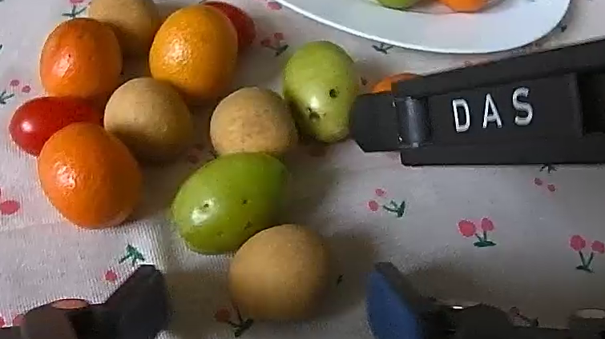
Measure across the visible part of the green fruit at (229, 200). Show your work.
Actual size: about 3.6 cm
Opposite edges: (180, 234), (284, 164)
Apparent size = sqrt((284 - 180)^2 + (234 - 164)^2) = 125 px
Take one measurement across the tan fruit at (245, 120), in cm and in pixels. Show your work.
Actual size: about 2.6 cm
Opposite edges: (211, 120), (293, 121)
Apparent size = sqrt((293 - 211)^2 + (121 - 120)^2) = 82 px
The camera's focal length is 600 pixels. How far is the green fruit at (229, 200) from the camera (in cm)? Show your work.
Depth = focal length * actual size / apparent size = 600 * 3.6 / 125 = 17.3 cm
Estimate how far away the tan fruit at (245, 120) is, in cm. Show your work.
Depth = focal length * actual size / apparent size = 600 * 2.6 / 82 = 19.0 cm
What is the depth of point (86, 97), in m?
0.191
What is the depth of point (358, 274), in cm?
17.6
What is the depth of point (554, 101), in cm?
8.9
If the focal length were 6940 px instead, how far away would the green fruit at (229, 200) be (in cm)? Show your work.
Depth = focal length * actual size / apparent size = 6940 * 3.6 / 125 = 199.9 cm
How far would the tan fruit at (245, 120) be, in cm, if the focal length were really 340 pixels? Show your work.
Depth = focal length * actual size / apparent size = 340 * 2.6 / 82 = 10.8 cm
